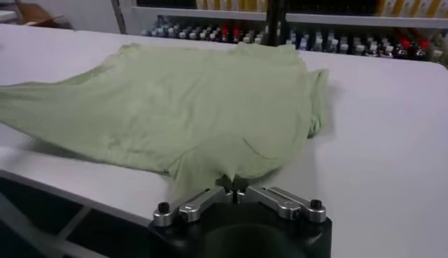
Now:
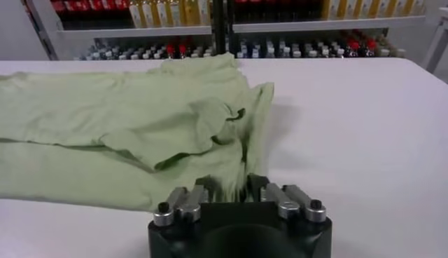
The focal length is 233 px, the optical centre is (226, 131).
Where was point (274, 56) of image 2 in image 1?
[321, 47]
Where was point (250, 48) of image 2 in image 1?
[299, 36]
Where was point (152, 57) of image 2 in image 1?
[208, 36]
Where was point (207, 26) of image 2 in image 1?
[262, 13]
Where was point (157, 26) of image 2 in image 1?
[217, 9]
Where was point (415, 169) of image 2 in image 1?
[408, 142]
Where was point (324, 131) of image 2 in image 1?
[350, 111]
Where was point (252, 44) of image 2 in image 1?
[301, 33]
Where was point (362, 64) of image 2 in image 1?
[397, 64]
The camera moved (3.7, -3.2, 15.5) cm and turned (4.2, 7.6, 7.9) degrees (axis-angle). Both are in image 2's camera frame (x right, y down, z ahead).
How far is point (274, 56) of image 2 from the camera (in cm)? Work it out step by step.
In image 1: (321, 47)
Lens distortion: small
With the camera's turn undone = (321, 47) rotated by (-4.2, -7.6, -7.9) degrees = (275, 59)
Disparity in y = 59 - 56 = 3 px, too small to triangulate
Depth by eye ≈ 123.1 cm
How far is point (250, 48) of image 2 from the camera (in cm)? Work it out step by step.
In image 1: (299, 36)
Lens distortion: small
With the camera's turn undone = (299, 36) rotated by (-4.2, -7.6, -7.9) degrees = (253, 51)
Disparity in x = 253 - 250 = 3 px, too small to triangulate
Depth by eye ≈ 133.5 cm
